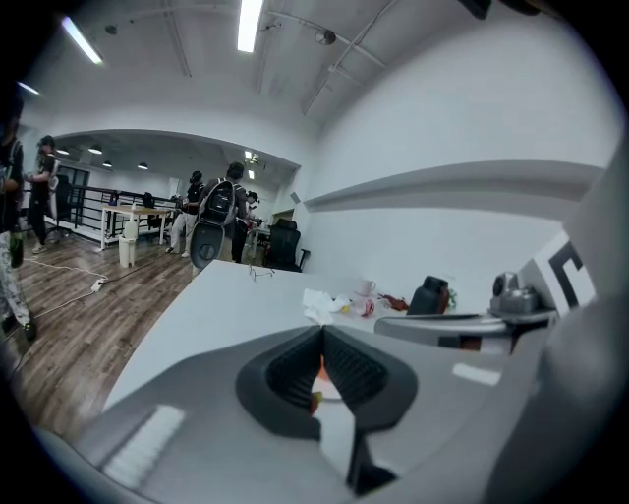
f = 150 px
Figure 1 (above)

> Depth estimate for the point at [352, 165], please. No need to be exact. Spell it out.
four feet
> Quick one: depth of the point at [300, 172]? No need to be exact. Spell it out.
seven feet
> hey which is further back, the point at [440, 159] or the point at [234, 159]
the point at [234, 159]
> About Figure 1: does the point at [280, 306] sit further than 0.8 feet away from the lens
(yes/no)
yes
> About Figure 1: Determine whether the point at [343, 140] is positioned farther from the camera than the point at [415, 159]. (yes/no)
yes
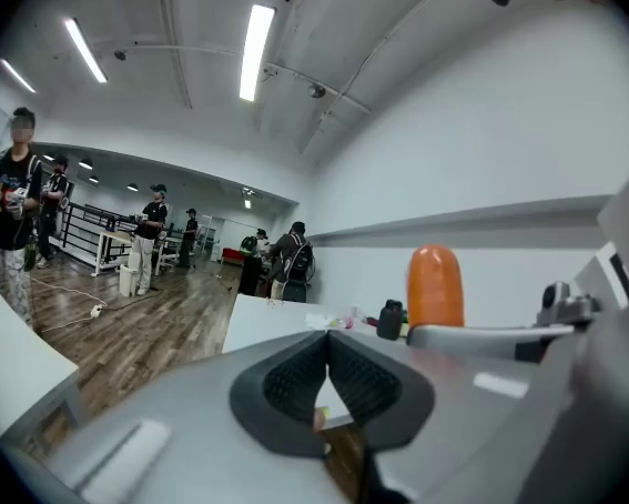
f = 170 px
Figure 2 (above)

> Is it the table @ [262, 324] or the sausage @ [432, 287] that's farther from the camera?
the table
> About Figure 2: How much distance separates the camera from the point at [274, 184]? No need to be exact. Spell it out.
nine feet
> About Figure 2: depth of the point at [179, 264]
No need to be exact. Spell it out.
twelve feet
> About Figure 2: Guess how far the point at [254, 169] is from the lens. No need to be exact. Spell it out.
eight feet
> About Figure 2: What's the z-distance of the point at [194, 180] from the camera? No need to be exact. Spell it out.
fifteen feet
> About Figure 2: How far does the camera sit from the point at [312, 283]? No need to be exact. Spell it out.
eight feet
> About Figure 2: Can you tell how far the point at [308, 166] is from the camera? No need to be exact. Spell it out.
ten feet
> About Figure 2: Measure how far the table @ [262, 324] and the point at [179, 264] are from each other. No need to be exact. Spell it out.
fifteen feet
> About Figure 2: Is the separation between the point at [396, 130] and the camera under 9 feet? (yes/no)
yes
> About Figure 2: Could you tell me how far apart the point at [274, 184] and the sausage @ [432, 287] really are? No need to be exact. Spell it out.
ten feet
